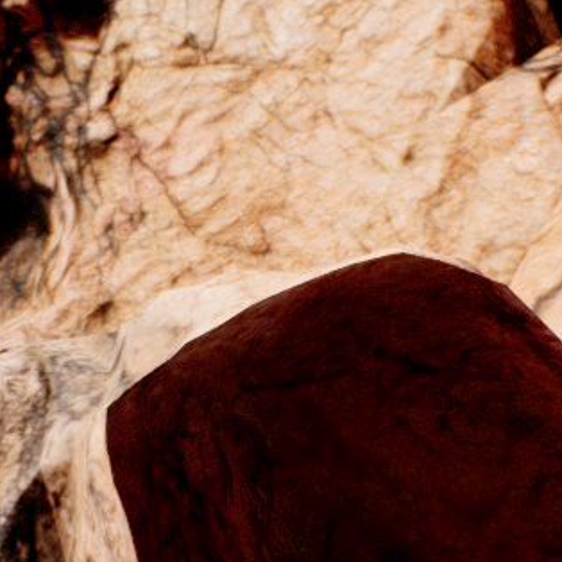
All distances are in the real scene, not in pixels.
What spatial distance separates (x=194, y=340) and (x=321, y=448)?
166 centimetres

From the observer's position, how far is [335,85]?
12503mm

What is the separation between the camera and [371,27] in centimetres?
1309

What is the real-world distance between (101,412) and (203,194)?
8739 millimetres

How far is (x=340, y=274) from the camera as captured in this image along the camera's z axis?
2.79 m

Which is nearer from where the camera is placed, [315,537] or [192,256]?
[315,537]

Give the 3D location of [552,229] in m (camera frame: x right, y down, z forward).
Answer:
(4.05, -0.68, 8.88)

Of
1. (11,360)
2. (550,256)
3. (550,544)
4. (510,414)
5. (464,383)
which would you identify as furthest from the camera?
(550,256)

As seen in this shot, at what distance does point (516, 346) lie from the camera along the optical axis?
213cm

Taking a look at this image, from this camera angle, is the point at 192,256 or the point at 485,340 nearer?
the point at 485,340

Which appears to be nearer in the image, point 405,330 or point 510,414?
point 510,414

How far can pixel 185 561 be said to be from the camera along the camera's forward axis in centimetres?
255

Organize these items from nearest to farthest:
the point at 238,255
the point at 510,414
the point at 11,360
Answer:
1. the point at 510,414
2. the point at 11,360
3. the point at 238,255

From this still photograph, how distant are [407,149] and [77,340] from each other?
22.8ft

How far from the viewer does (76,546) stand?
3724 millimetres

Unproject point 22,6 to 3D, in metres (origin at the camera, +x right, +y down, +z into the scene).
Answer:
(-6.08, -6.26, 14.45)

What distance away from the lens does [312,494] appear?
1.66m

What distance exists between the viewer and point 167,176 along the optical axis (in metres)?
12.4

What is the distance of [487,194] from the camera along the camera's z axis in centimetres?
962

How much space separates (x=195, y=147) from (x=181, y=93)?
75.0 inches

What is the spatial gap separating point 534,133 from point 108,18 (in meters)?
10.8

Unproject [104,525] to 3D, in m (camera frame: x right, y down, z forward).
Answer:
(-1.04, 1.45, 3.17)

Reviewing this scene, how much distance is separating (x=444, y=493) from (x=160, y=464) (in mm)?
1512
